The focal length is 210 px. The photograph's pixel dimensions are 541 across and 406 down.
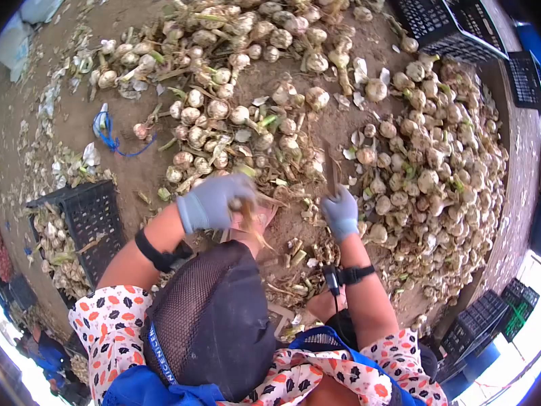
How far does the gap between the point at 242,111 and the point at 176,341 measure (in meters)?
0.46

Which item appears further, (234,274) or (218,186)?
(218,186)

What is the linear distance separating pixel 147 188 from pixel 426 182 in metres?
0.77

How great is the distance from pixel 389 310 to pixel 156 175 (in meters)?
0.65

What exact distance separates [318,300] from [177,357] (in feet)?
1.84

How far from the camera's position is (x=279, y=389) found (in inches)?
4.52

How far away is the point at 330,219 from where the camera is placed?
41.9 cm

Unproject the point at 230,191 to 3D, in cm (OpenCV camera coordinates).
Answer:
(-6.3, -1.9, 32.6)

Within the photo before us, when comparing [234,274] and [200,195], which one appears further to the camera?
[200,195]

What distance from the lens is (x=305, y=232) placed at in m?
0.58

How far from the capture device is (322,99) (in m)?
0.43

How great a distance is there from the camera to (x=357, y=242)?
15.71 inches

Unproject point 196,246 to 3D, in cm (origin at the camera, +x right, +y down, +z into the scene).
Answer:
(-22.4, 13.1, 59.3)

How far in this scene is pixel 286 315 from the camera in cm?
65.0

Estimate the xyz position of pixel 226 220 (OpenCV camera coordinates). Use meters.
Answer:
(-0.071, 0.028, 0.328)

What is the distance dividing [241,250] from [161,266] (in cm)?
14.8

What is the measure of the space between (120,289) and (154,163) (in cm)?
42.5

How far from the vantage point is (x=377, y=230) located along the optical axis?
0.55 metres

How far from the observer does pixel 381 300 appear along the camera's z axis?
1.030ft

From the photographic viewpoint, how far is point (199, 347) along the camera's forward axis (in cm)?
11.7
